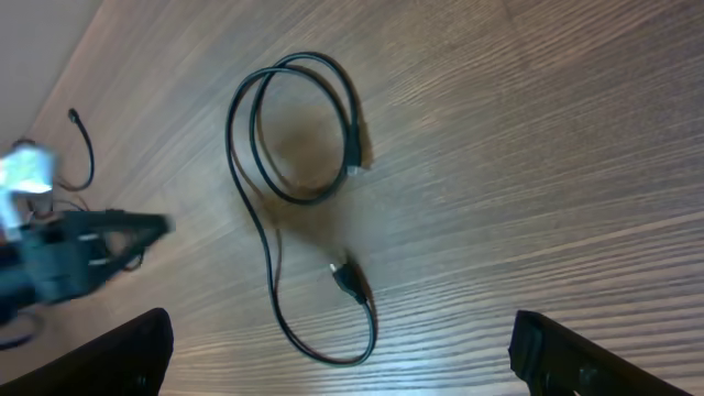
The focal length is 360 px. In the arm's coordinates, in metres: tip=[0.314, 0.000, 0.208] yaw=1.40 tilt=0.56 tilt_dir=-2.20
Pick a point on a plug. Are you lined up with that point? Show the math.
Plug: pixel (345, 274)
Spot straight below the gripper: (486, 196)
Gap right in the image ≈ -0.126 m
Gap up in the image ≈ -0.092 m
Image right, in the arm's axes = (cos(yaw), sin(yaw)) = (cos(1.40), sin(1.40)) = (0.170, 0.985)
Image up, in the arm's axes = (-sin(yaw), cos(yaw)) = (-0.985, 0.170)
Move = gap right × image right + gap up × image up = -0.126 × (0.170, 0.985) + (-0.092) × (-0.985, 0.170) = (0.069, -0.140) m
Goal = tip + move = (0.314, 0.000) + (0.069, -0.140) = (0.383, -0.140) m
Length of the move = √(0.069² + (-0.140)²) = 0.156 m
Lined up (within 0.02 m)? 0.156 ≥ 0.02, so no
